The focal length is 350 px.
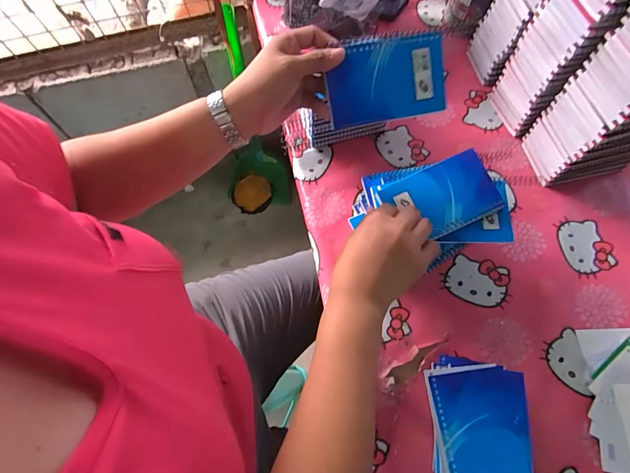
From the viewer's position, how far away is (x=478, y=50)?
0.613 meters

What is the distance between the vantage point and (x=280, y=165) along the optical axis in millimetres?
1304

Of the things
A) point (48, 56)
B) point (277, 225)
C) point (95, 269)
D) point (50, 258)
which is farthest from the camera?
point (277, 225)

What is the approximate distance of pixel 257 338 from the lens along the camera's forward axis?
0.517 metres

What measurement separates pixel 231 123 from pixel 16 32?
852 millimetres

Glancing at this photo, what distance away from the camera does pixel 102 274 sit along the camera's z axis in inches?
9.36

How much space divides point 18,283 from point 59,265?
0.090 feet

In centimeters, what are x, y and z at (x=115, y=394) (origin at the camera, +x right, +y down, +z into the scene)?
(-11.1, 8.7, 19.4)

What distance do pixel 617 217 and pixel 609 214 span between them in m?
0.011

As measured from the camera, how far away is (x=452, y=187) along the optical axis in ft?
1.399

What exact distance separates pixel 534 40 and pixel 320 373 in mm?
532

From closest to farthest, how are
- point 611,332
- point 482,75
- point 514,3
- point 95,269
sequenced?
point 95,269, point 611,332, point 514,3, point 482,75

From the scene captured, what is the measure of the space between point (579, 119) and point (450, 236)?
241 millimetres

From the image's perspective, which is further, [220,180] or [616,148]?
[220,180]

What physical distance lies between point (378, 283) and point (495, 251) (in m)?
0.269

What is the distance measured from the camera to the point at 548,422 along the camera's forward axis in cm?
42.7

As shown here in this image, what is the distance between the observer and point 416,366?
1.476 feet

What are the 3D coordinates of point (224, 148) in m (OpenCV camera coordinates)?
(-0.094, -0.092, 0.365)

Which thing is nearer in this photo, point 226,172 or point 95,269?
point 95,269

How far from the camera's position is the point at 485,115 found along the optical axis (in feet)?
1.955

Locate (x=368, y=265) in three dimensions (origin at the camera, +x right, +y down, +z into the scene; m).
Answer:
(0.051, 0.027, 0.336)

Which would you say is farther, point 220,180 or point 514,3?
point 220,180

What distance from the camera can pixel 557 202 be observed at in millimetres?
532
